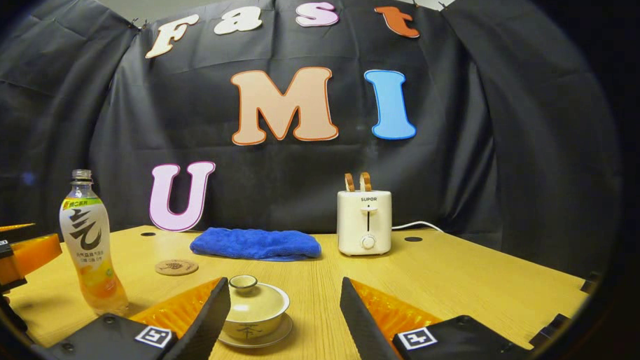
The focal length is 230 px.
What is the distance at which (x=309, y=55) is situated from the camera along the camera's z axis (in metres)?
0.787

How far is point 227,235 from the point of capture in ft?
1.902

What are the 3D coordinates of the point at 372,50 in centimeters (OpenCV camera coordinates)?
(23.8, -60.8, 76.7)

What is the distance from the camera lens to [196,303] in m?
0.093

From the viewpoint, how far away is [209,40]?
2.549ft

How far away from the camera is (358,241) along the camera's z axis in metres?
0.499

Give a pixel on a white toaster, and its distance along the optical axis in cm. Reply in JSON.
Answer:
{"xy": [364, 222], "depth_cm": 49.9}

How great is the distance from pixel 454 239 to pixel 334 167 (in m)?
0.489

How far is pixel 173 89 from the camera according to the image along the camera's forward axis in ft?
2.548

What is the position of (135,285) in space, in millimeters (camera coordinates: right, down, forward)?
(-311, 209, 244)

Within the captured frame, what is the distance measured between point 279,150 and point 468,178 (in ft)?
2.323

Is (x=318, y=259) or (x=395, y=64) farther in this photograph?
(x=395, y=64)

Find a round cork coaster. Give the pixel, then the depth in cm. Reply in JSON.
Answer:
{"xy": [177, 267], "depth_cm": 36.0}

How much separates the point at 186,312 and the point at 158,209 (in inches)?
35.20

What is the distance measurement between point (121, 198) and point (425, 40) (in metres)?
1.649

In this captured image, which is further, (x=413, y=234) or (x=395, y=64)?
(x=395, y=64)

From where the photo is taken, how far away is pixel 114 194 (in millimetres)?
734

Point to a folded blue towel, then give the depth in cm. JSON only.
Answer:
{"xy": [258, 242], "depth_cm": 53.7}

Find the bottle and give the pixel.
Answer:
(89, 242)

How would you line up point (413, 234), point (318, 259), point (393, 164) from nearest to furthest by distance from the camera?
1. point (318, 259)
2. point (413, 234)
3. point (393, 164)

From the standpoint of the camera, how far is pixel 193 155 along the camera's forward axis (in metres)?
0.779

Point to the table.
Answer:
[471,277]

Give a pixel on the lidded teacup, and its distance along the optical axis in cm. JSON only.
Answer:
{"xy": [253, 309], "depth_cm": 16.1}
